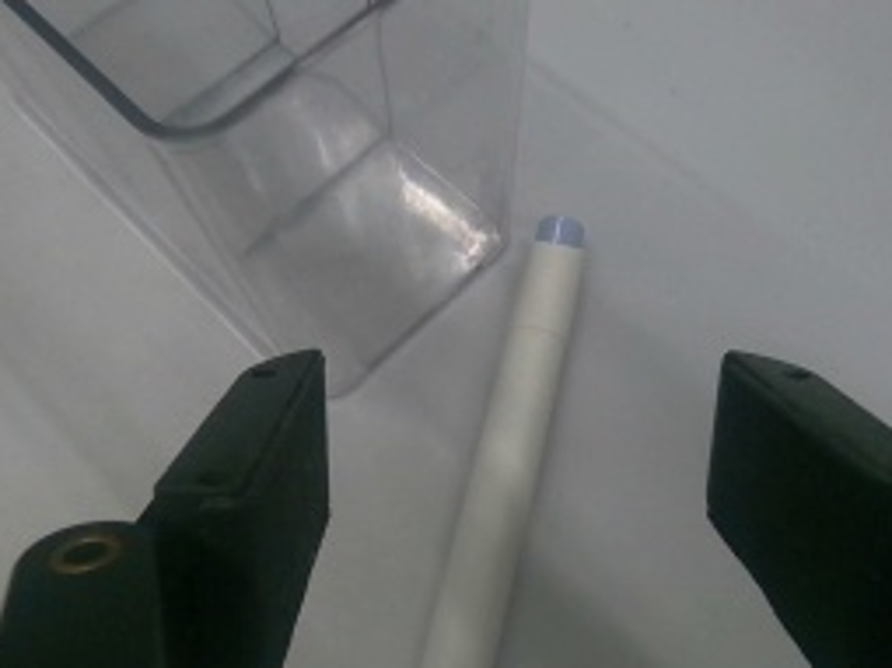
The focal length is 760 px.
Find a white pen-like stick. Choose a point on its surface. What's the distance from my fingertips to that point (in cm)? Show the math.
Where the fingertips would meet: pixel (496, 400), depth ≈ 11.2 cm
White pen-like stick: pixel (501, 477), depth ≈ 14.4 cm
Ahead = object depth - fingertip depth = 14.4 - 11.2 = 3.2 cm
Right of the fingertips ≈ 0.4 cm
Down from the fingertips ≈ 1.6 cm
Straight-line distance = √(ahead² + right² + down²) = √(3.2² + 0.4² + 1.6²) = 3.6 cm
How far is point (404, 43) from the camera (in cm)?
9.6
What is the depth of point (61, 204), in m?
0.184
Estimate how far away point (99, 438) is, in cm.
16.0
